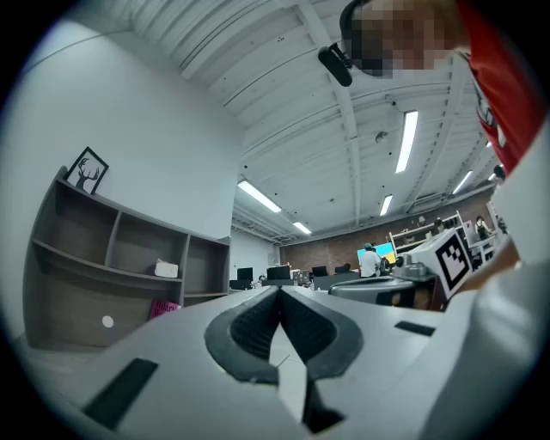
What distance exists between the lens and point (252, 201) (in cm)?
323.2

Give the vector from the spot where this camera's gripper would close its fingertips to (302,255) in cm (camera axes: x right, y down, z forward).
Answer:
(106.9, 139.7, 493.3)

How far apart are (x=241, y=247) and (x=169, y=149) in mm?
3640

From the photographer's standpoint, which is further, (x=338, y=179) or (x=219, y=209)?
(x=338, y=179)

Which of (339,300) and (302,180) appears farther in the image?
(302,180)

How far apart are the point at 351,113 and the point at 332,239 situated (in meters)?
4.349

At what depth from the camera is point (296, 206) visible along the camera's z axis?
3.539 m

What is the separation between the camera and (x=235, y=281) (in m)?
2.934

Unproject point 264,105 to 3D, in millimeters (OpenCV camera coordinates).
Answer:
(-140, -1455, 1319)

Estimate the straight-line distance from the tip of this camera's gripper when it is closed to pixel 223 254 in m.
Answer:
0.718

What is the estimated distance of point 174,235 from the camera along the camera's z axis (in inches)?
21.29

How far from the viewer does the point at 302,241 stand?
16.426 ft

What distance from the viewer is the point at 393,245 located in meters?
3.235

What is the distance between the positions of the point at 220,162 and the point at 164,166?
1.643 feet

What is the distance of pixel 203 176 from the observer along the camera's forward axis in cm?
84.2

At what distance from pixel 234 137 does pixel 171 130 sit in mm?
773

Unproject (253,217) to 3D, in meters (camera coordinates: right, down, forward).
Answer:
(-0.665, -0.058, 3.820)

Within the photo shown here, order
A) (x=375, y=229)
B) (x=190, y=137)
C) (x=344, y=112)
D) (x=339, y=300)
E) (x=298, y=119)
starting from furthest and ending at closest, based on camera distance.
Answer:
(x=375, y=229) → (x=298, y=119) → (x=344, y=112) → (x=190, y=137) → (x=339, y=300)

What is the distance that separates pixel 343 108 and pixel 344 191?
6.787 ft

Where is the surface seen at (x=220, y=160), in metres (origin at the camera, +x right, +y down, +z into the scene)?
(-0.484, -0.526, 1.031)

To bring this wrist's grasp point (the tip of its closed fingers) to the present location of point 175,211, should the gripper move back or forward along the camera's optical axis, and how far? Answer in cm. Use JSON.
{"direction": "forward", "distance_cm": 51.0}

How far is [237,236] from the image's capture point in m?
4.025

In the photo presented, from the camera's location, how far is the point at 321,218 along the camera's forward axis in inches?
166.09

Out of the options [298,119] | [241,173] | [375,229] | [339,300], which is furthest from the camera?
[375,229]

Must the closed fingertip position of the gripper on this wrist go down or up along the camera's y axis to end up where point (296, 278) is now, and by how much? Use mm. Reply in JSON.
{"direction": "down", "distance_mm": 1184}

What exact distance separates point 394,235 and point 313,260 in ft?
10.129

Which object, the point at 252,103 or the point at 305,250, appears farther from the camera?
the point at 305,250
